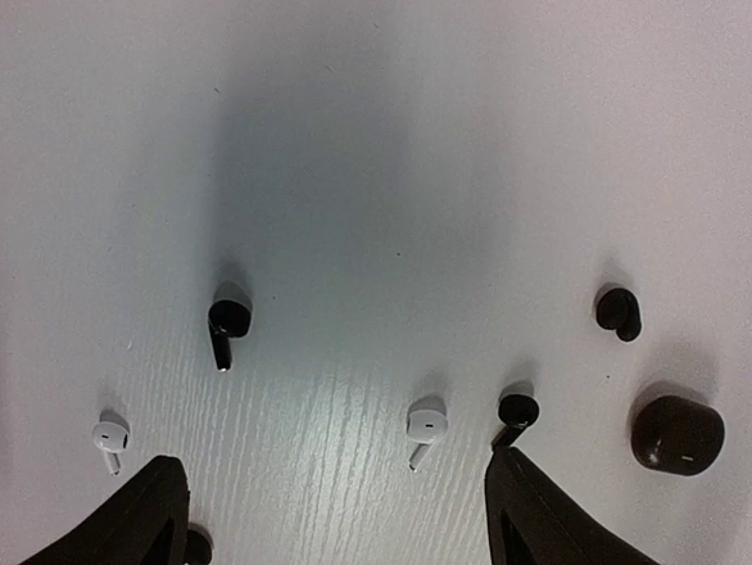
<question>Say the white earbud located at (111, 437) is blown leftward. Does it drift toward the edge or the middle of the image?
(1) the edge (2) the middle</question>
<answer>1</answer>
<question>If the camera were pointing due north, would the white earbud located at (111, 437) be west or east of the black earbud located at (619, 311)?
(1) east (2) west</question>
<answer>2</answer>
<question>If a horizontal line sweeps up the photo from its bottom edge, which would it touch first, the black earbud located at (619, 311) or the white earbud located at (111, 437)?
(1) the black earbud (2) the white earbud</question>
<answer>2</answer>
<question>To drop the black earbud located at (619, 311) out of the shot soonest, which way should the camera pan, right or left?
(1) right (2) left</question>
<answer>2</answer>
